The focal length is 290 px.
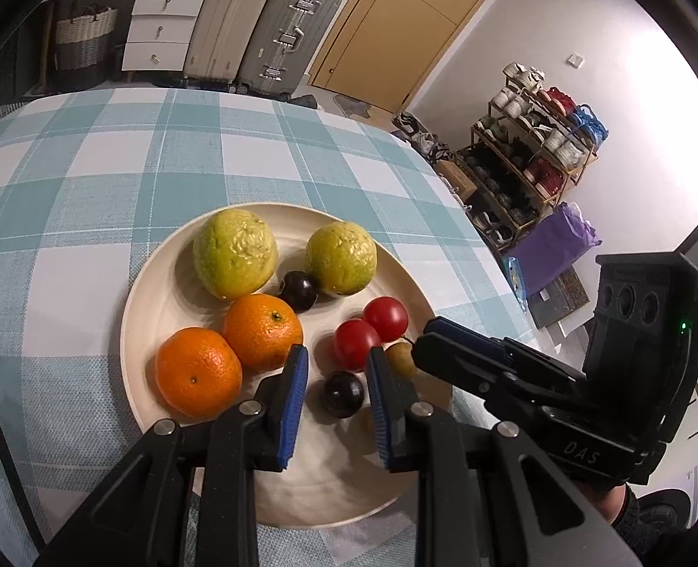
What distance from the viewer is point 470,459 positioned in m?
0.067

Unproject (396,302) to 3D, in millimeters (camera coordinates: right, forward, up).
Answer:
(35, 208, -14)

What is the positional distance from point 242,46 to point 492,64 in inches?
74.52

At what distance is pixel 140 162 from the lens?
0.652 ft

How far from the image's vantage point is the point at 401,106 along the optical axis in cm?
233.8

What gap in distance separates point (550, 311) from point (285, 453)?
188.5 centimetres

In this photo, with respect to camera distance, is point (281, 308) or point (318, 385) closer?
point (281, 308)

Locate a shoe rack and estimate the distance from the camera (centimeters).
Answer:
[523,165], 140.4 centimeters

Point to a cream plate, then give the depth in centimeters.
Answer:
(160, 286), 14.5 centimeters

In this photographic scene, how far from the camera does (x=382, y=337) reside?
0.198 metres

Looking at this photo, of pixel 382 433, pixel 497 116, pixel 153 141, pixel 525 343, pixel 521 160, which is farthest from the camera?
pixel 497 116

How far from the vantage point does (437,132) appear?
2.196 m

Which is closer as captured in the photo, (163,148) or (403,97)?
(163,148)

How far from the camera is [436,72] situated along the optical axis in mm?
2022

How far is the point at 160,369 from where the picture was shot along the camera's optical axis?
0.357 ft

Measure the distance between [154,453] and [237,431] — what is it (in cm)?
3.0

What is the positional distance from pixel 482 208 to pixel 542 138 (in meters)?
0.625

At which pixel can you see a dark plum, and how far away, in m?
(342, 393), 0.153 m

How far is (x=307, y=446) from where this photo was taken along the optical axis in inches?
5.88

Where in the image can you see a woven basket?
[83, 39]

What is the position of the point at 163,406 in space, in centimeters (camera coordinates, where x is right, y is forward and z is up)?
(-9.7, 11.7, -6.6)
